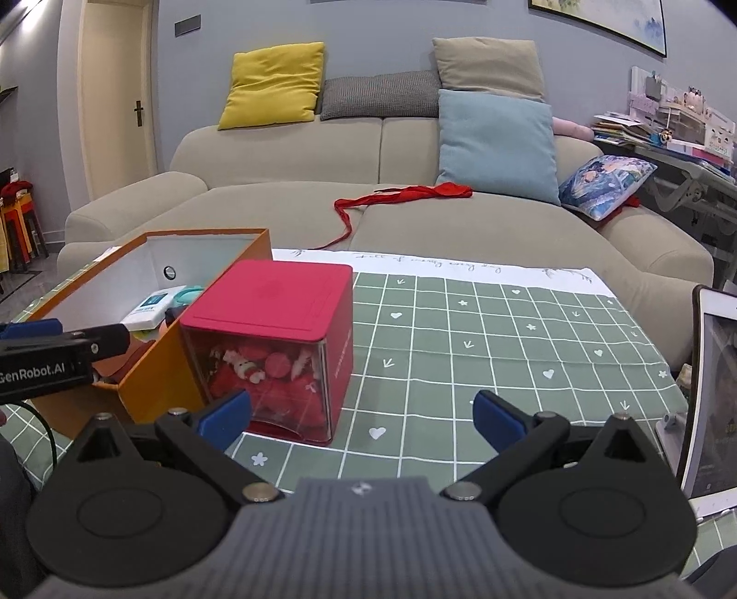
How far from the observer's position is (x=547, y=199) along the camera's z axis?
0.996 m

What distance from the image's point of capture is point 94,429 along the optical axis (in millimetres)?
71

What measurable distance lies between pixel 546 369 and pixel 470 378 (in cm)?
9.9

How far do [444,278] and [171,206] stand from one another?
1015 millimetres

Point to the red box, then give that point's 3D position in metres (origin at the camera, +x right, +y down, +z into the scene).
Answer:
(277, 340), at (-0.059, 0.021, 0.230)

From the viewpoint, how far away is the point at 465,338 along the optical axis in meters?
0.407

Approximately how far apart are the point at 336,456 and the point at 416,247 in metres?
0.488

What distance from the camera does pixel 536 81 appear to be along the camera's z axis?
3.375 ft

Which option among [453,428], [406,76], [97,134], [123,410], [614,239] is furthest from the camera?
[97,134]

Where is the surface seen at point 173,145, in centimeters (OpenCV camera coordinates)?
(-98.3, -85.3, 144.3)

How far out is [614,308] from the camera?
0.462 metres

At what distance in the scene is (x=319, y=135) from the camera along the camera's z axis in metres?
1.194

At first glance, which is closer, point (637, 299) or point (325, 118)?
point (637, 299)

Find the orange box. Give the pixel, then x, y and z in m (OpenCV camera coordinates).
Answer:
(161, 382), at (-0.147, 0.052, 0.216)

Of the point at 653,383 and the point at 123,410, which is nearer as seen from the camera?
the point at 123,410

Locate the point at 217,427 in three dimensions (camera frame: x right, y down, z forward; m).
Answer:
(-0.051, 0.041, 0.108)

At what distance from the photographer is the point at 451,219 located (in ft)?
2.559

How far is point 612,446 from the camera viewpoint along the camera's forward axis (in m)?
0.072

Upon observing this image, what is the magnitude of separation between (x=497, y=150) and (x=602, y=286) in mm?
666

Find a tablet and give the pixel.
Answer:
(714, 391)
